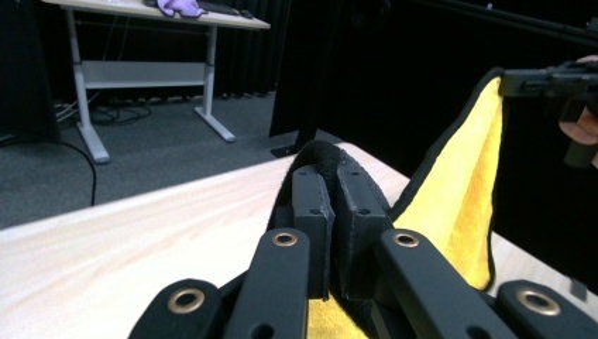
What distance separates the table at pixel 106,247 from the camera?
Roughly 37.1 centimeters.
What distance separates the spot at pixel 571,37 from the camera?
Roughly 93.6 centimeters.
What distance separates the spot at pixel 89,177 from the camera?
Roughly 149.0 centimeters.
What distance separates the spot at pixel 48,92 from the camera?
Roughly 133.0 centimeters.
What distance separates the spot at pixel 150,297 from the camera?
Roughly 33.2 centimeters.
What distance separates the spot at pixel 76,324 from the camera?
Roughly 29.4 centimeters.
